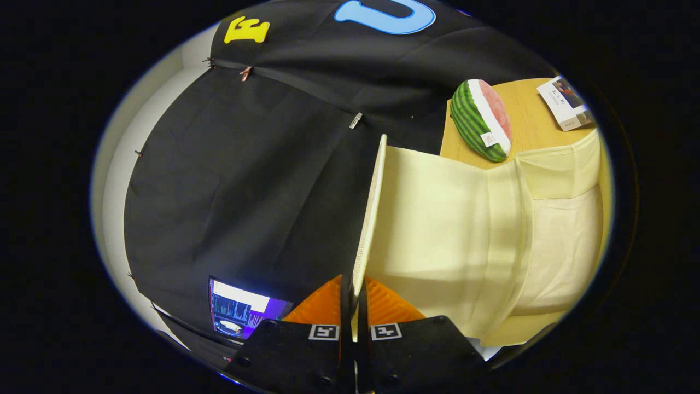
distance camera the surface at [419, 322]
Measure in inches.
It's roughly 2.5 in from the lens.
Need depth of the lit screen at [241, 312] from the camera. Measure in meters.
0.420 m, roughly.
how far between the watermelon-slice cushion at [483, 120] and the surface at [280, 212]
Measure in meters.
approx 0.733 m
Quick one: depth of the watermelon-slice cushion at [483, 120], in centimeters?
Approximately 26.6 cm.
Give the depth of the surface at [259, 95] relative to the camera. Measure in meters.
Maybe 0.626 m.
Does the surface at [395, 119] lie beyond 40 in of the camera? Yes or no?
No.
